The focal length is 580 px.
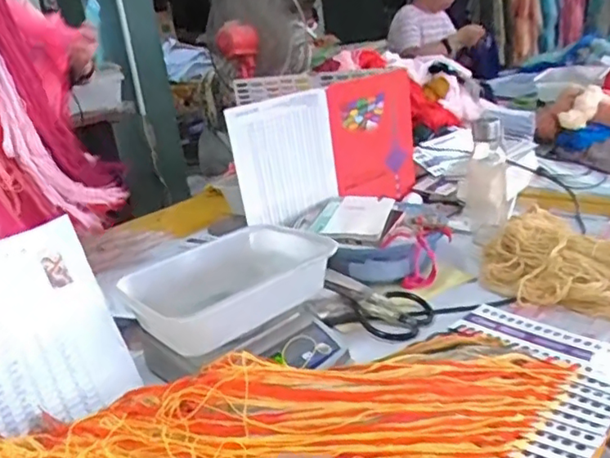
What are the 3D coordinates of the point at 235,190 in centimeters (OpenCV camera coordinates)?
(-12.3, -6.8, 103.6)

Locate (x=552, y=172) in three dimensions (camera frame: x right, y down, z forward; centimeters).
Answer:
(54.5, -12.5, 128.2)

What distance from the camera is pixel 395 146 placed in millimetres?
1161

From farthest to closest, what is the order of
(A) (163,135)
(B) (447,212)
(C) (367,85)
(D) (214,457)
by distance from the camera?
(A) (163,135) > (B) (447,212) > (C) (367,85) > (D) (214,457)

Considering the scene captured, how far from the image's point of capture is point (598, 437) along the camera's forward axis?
1.918 ft

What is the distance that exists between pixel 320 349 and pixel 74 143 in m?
0.617

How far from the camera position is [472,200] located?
1182mm

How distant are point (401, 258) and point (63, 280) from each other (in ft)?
1.611

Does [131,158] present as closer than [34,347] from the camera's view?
No

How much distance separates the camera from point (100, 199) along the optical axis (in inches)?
42.07

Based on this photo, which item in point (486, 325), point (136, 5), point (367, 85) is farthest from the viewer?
point (136, 5)

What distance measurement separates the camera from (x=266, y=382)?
2.186ft

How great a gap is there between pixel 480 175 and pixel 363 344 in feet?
1.576

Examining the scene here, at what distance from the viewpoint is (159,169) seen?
8.137ft

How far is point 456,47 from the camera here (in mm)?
1970

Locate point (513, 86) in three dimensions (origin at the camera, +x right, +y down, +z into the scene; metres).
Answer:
(0.612, -0.418, 1.703)

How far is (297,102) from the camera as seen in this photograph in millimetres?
974

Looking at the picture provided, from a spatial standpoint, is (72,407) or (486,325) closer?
(72,407)

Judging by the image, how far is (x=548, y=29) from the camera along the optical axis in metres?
2.182

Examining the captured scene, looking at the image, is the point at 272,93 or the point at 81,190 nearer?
the point at 81,190

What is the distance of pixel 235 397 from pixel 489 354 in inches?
12.27

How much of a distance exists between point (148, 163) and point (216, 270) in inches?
65.65

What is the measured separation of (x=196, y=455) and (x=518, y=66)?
2.247 meters
